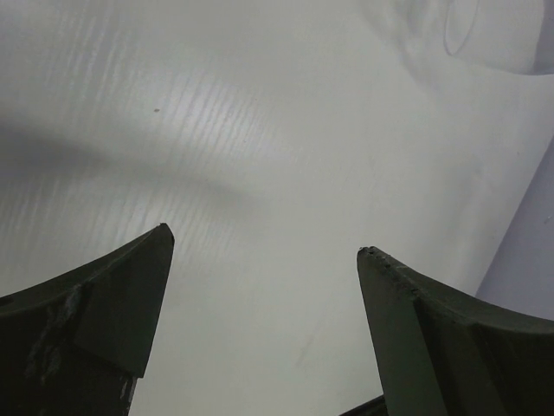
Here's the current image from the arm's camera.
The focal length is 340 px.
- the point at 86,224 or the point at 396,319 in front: the point at 396,319
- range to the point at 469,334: 62 mm
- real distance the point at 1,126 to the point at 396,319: 166 mm
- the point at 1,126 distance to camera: 136 mm
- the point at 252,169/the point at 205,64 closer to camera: the point at 205,64
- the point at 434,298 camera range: 84 mm
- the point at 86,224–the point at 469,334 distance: 173 mm
